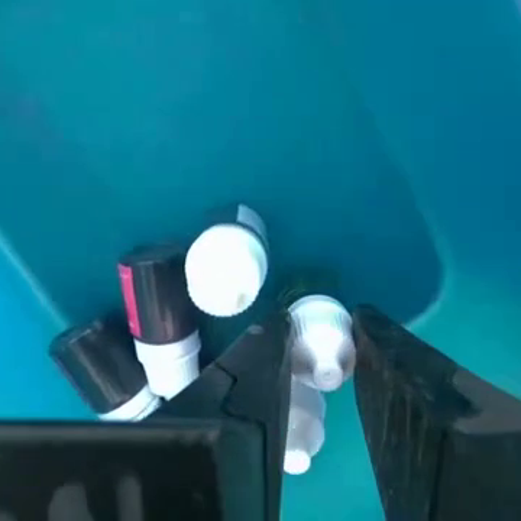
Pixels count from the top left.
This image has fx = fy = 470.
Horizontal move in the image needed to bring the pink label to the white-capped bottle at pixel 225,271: right.
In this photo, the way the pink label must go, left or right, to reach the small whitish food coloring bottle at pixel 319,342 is right.
